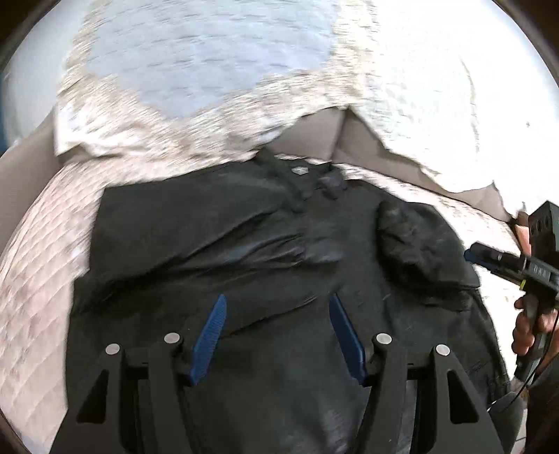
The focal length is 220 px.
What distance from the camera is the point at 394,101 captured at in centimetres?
36.6

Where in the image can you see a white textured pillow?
(437, 87)

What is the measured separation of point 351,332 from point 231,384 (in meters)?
0.110

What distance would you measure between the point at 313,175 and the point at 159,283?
0.304m

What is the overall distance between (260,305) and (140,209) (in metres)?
0.189

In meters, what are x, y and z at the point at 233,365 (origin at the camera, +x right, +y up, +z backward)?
(-0.033, -0.099, -0.140)

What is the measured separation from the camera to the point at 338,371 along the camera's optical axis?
148 mm

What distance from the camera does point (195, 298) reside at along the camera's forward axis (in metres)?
0.175

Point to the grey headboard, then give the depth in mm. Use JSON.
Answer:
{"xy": [314, 133], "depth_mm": 424}

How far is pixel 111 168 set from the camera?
30.0 cm

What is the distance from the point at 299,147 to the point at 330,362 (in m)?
0.414

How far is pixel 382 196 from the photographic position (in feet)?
1.268

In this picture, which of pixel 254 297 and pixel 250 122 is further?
pixel 250 122

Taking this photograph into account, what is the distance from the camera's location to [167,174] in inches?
12.44

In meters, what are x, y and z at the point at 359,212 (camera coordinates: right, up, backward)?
(0.136, 0.038, -0.334)

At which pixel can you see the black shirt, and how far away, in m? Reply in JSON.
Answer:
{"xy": [245, 251], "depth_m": 0.214}

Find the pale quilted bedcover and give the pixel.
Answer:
(38, 279)

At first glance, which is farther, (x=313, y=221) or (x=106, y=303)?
(x=313, y=221)

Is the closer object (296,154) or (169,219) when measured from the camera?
(169,219)

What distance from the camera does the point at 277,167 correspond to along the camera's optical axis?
1.155ft

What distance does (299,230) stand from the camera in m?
0.252
